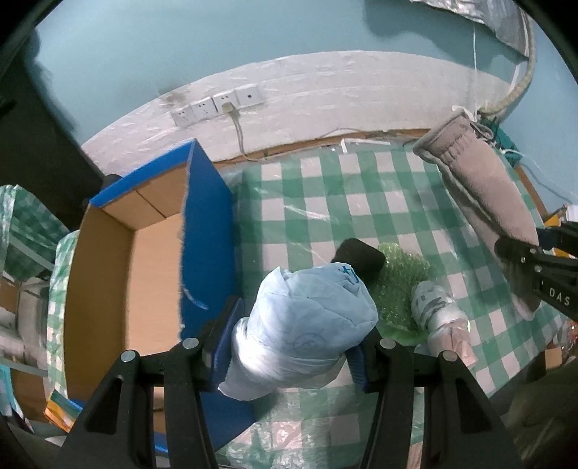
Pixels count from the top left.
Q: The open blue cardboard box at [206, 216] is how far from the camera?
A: 8.0 in
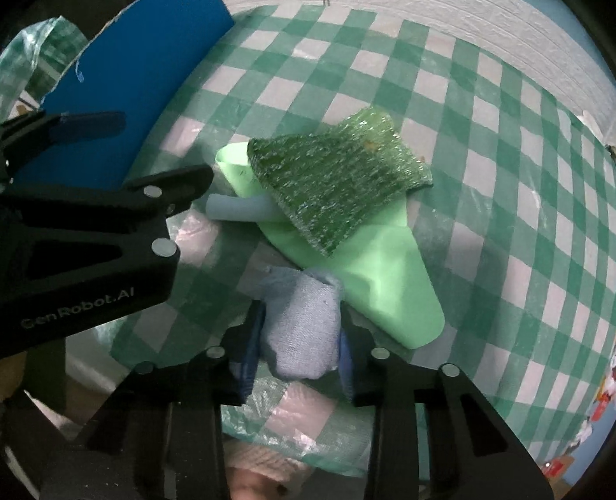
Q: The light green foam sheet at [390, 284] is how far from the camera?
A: 5.3 in
